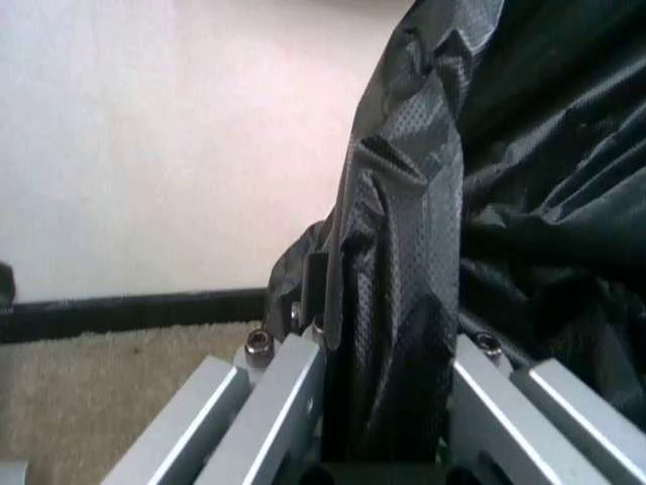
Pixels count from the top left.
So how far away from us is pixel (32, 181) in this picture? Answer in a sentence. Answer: It's roughly 369 mm from the lens.
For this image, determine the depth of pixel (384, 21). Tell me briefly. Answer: Close to 387 mm.
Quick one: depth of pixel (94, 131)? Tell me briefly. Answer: Approximately 362 mm.
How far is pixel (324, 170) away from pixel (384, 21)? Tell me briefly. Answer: Roughly 159 mm.
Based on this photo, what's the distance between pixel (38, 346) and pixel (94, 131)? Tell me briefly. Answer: Close to 258 mm.
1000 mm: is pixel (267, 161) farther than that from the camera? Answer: no
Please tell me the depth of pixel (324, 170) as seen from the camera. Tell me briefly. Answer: Estimated at 464 mm.
